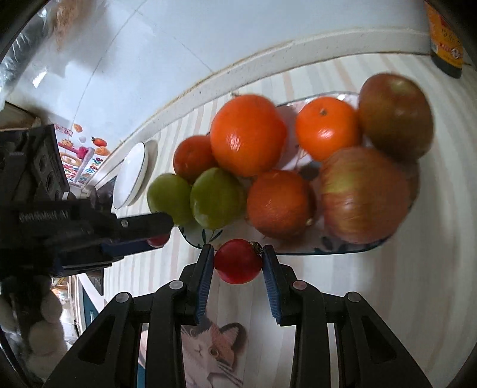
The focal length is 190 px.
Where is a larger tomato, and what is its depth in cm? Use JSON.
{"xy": [237, 264], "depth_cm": 10.8}
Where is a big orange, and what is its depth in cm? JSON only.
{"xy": [247, 131], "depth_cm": 14.0}
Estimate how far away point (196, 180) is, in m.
0.180
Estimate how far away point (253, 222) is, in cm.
14.0
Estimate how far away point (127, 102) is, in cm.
31.3
